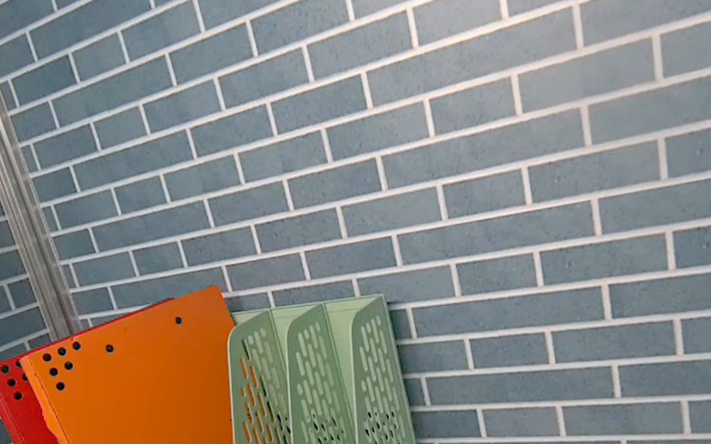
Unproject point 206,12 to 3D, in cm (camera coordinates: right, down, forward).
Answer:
(-16.7, -21.6, 74.4)

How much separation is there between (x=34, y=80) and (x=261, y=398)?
53.0cm

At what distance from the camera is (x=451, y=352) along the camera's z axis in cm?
68.0

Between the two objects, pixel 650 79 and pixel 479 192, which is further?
pixel 479 192

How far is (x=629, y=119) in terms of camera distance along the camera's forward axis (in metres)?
0.560

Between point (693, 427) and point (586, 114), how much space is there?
12.10 inches

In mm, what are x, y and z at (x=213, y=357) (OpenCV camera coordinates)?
(-171, 157, 727)

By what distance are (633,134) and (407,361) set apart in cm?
33.4

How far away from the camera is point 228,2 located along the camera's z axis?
72.6 centimetres

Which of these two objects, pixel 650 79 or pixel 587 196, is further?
pixel 587 196

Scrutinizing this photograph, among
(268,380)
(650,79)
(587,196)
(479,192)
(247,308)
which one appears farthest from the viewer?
(247,308)

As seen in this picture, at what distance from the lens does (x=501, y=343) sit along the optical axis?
2.140ft

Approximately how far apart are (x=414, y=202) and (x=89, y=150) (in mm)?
479

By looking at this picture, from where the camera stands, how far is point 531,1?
22.90 inches

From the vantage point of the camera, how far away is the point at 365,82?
669mm

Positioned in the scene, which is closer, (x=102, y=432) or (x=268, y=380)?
(x=102, y=432)

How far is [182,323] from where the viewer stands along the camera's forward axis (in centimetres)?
71.6

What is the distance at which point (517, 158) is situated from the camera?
611 millimetres

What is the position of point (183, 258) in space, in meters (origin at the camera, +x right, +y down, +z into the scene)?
(-0.231, 0.052, 0.835)

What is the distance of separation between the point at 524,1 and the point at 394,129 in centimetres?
16.9

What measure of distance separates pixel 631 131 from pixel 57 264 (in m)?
0.815

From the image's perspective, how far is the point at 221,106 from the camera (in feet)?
2.492

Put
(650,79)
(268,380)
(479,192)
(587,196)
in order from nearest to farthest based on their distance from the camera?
(650,79)
(587,196)
(479,192)
(268,380)
